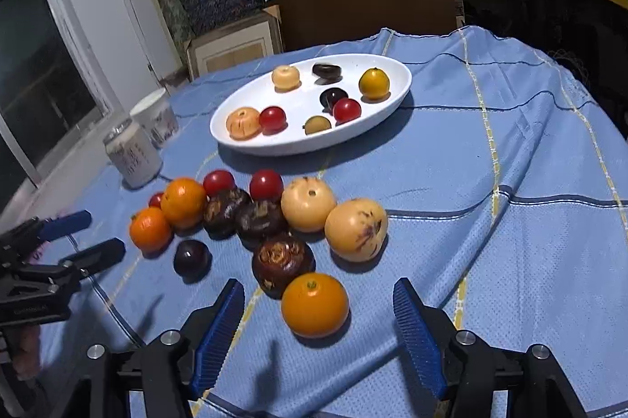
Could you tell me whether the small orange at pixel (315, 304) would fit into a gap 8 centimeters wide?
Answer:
Yes
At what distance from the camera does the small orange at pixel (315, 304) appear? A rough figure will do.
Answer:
13 centimeters
